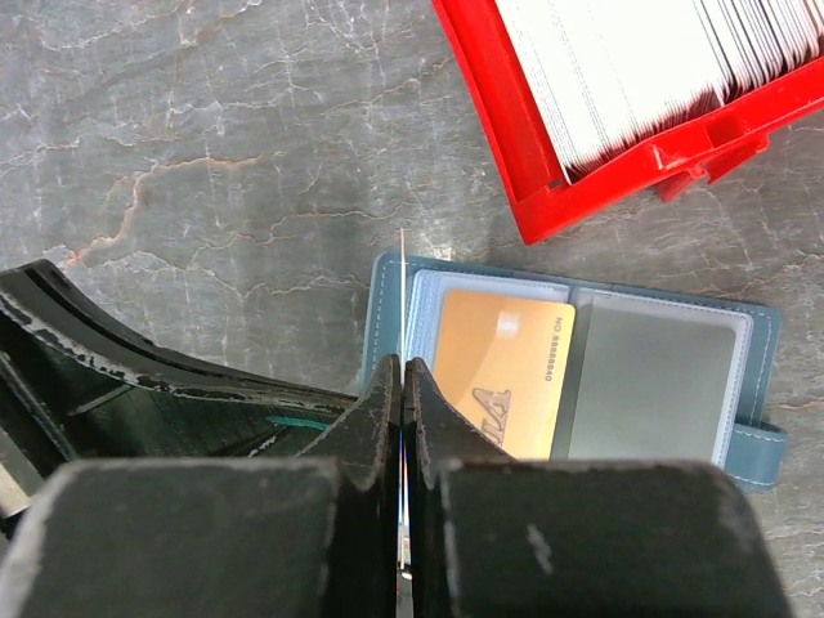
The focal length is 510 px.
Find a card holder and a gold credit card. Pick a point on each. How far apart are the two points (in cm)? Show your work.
Card holder: at (756, 443), depth: about 17.9 cm
Gold credit card: at (502, 344), depth: about 18.2 cm
Offset in the image plane: about 9.7 cm
Depth offset = 18.2 - 17.9 = 0.3 cm
Distance = sqrt(offset in the image plane^2 + depth offset^2) = sqrt(9.7^2 + 0.3^2) = 9.7 cm
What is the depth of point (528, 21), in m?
0.153
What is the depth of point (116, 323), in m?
0.156
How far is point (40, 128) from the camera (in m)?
0.297
